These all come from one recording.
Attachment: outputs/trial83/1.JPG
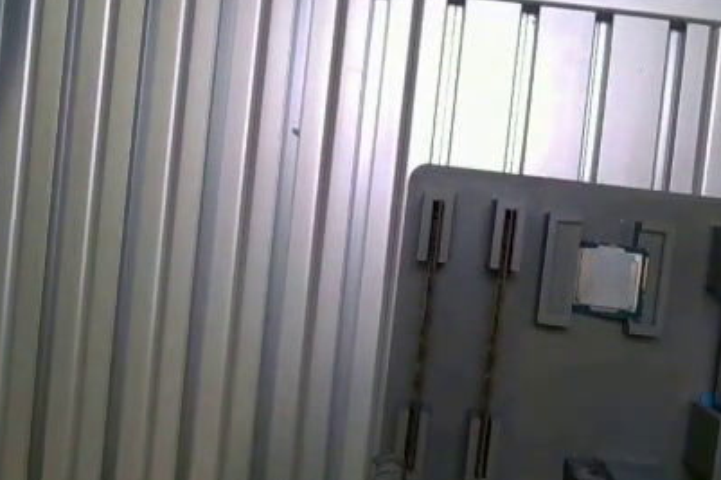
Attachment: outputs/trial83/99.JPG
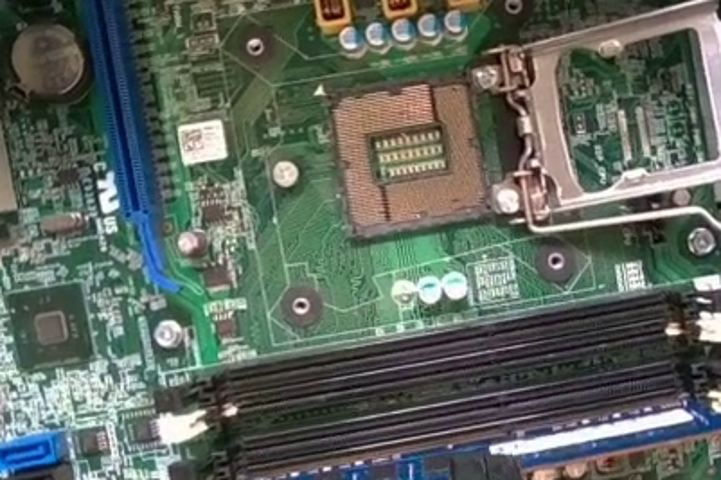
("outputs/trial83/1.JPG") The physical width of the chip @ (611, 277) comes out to 32 mm.
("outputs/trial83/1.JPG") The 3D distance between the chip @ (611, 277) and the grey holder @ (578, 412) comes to 73 mm.
